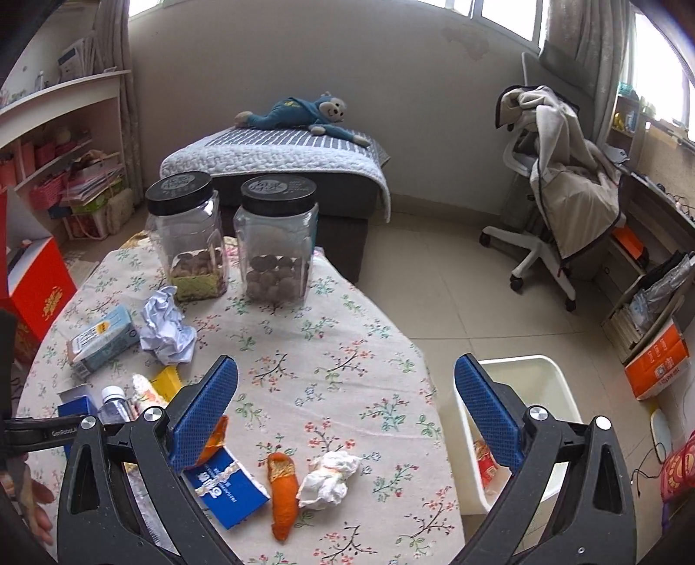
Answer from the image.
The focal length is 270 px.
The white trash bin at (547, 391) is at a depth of 0.330 m.
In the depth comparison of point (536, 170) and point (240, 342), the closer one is point (240, 342).
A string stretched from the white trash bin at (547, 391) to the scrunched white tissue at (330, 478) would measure 0.381 m.
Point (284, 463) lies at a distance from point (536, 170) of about 0.929 m.
